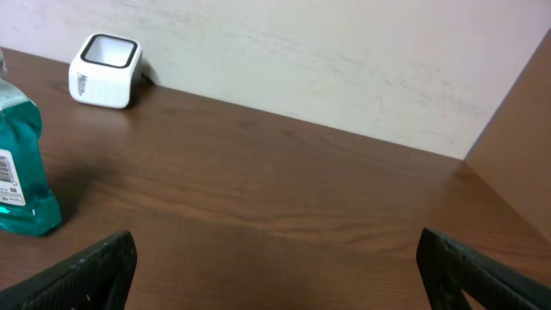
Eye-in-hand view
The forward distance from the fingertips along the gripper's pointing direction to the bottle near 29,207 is 11.2 centimetres.
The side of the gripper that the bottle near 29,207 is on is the left.
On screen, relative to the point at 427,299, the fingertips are higher.
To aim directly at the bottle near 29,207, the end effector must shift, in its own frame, down.
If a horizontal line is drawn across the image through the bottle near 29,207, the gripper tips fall below it.
